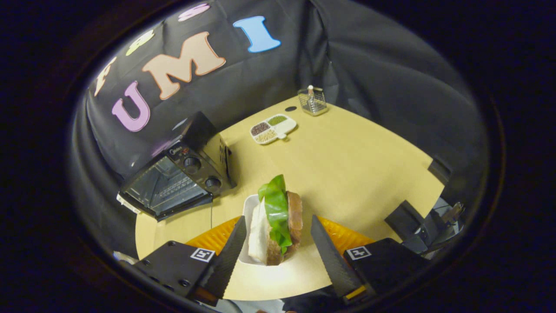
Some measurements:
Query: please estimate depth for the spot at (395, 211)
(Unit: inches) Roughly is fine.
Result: 7 inches
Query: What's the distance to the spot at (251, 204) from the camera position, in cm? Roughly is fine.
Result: 25 centimetres
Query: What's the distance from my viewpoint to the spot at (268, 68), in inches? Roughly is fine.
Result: 21 inches
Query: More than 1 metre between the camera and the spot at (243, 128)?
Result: No
